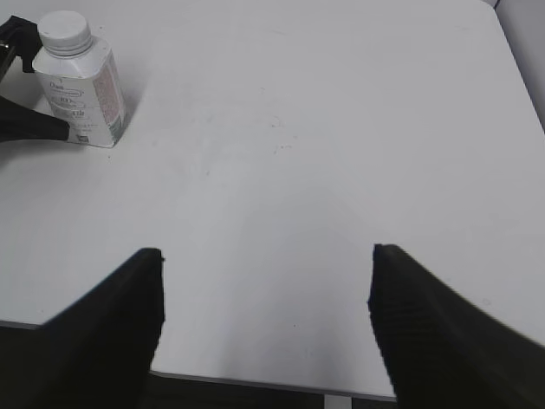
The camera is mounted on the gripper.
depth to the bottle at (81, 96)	15.1 inches
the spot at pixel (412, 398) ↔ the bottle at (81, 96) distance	14.9 inches
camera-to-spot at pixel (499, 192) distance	17.7 inches
